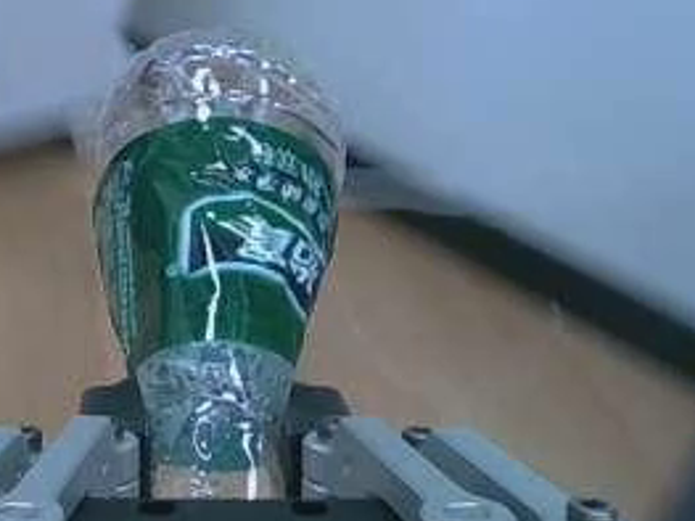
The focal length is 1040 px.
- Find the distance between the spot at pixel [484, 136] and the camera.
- approx. 0.907 meters
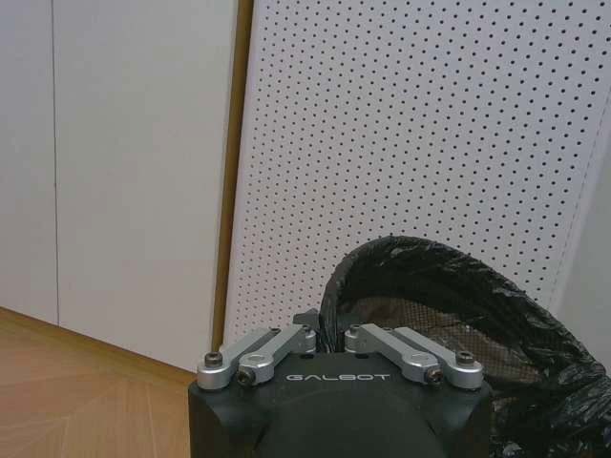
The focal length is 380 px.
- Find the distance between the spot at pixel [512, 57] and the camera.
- approx. 0.520 meters
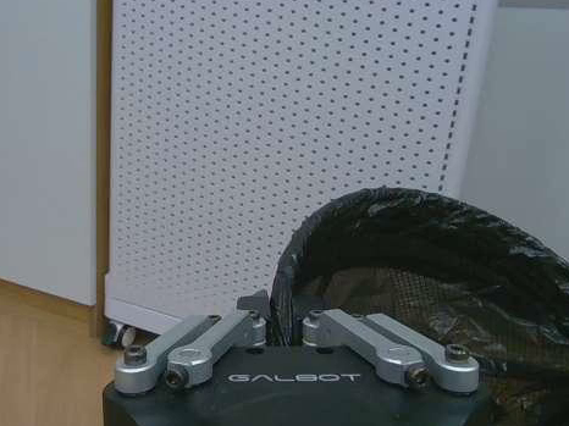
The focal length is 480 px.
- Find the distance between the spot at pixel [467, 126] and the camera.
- approx. 0.622 meters
